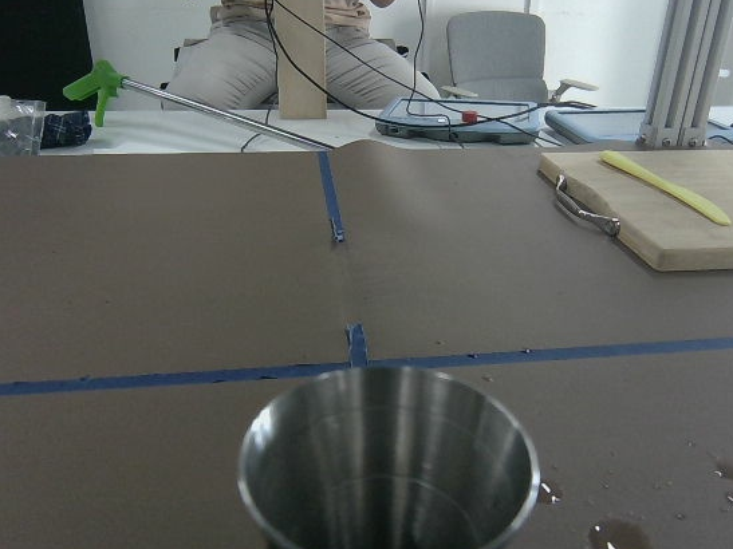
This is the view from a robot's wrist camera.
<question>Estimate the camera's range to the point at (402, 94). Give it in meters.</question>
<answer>About 1.442 meters.</answer>
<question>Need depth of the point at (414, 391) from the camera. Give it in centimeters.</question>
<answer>About 12.5 centimeters.</answer>
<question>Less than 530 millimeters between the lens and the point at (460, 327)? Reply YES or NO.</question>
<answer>YES.</answer>
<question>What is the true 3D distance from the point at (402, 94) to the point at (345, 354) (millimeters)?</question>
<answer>About 1208 millimeters.</answer>
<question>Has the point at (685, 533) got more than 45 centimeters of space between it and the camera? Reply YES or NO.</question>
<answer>NO.</answer>
